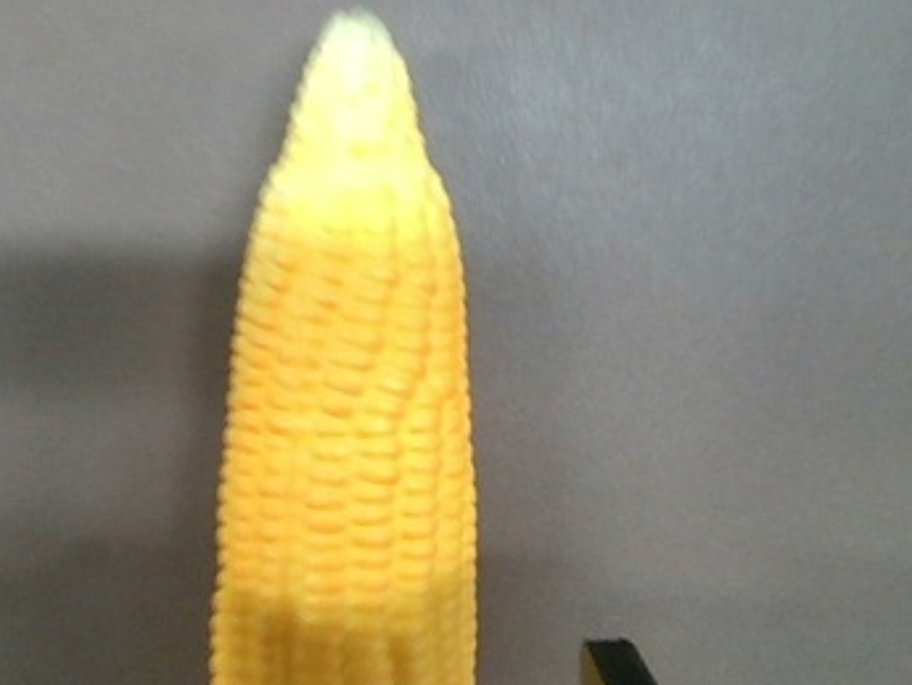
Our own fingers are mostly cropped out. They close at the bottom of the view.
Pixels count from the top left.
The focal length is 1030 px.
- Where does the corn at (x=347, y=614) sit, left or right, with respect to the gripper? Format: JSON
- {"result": "right"}
